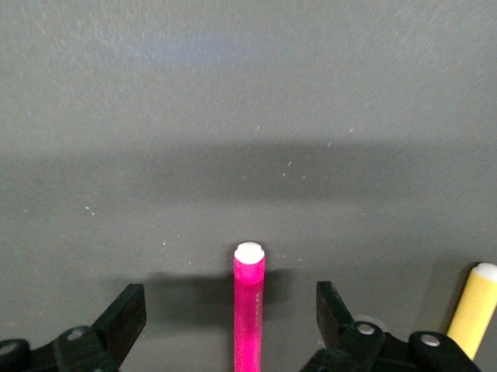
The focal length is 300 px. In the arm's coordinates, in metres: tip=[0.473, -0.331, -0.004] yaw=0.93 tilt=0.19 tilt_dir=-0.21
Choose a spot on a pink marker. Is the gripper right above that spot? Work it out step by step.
Pink marker: at (248, 310)
Spot straight below the gripper: (232, 302)
Error right in the image ≈ 0.008 m
Error up in the image ≈ 0.001 m
Image right, in the arm's axes = (cos(yaw), sin(yaw)) = (cos(0.93), sin(0.93)) = (0.598, 0.802)
Image up, in the arm's axes = (-sin(yaw), cos(yaw)) = (-0.802, 0.598)
Move = error right × image right + error up × image up = 0.008 × (0.598, 0.802) + 0.001 × (-0.802, 0.598) = (0.004, 0.007) m
New position = tip + move = (0.473, -0.331) + (0.004, 0.007) = (0.477, -0.324) m
Distance to move = √(0.004² + 0.007²) = 0.008 m
Lined up (within 0.02 m)? 0.008 < 0.02, so yes
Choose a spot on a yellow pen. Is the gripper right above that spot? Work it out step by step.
Yellow pen: at (475, 308)
Spot straight below the gripper: (232, 302)
Error right in the image ≈ 0.135 m
Error up in the image ≈ -0.009 m
Image right, in the arm's axes = (cos(yaw), sin(yaw)) = (cos(0.93), sin(0.93)) = (0.598, 0.802)
Image up, in the arm's axes = (-sin(yaw), cos(yaw)) = (-0.802, 0.598)
Move = error right × image right + error up × image up = 0.135 × (0.598, 0.802) + (-0.009) × (-0.802, 0.598) = (0.088, 0.103) m
New position = tip + move = (0.473, -0.331) + (0.088, 0.103) = (0.561, -0.228) m
Distance to move = √(0.088² + 0.103²) = 0.135 m
Lined up (within 0.02 m)? 0.135 ≥ 0.02, so no
